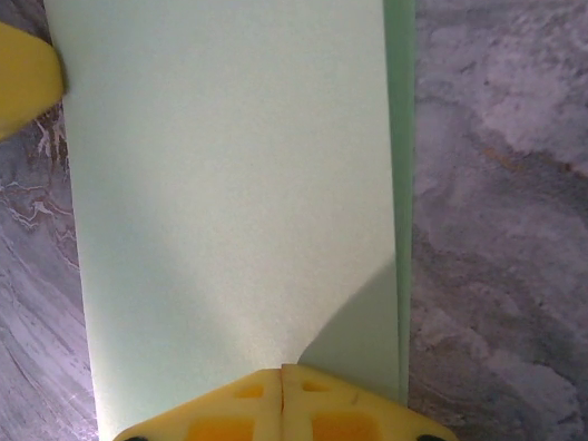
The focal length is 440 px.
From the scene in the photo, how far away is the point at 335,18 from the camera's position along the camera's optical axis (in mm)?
71

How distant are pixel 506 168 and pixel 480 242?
0.45 inches

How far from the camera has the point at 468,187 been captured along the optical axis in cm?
6.5

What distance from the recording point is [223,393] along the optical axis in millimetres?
78

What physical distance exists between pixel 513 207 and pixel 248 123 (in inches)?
1.95

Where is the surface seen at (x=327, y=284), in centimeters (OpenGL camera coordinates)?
(0.6, -1.2, -8.3)

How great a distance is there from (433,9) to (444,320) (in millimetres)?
48

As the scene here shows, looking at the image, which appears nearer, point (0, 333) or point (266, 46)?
point (266, 46)

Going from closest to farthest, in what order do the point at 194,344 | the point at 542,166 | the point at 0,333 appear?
the point at 542,166 → the point at 194,344 → the point at 0,333

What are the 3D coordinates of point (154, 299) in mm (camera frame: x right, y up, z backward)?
(-37, -21, -115)

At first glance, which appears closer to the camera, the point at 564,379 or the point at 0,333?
the point at 564,379

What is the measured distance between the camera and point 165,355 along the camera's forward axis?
117 mm

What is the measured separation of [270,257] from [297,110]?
30 millimetres

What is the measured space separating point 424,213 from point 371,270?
1.4 cm

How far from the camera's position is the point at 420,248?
71 mm

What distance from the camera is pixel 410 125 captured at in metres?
0.07

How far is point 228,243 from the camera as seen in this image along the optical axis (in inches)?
3.73

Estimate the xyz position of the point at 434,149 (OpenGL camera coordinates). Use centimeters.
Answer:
(2.1, 1.1, -6.7)

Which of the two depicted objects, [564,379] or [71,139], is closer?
[564,379]

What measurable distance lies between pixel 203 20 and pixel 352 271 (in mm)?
58

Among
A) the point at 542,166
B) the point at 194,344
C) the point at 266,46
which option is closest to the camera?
the point at 542,166

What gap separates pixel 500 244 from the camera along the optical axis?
0.06m

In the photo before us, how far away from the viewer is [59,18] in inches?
4.47
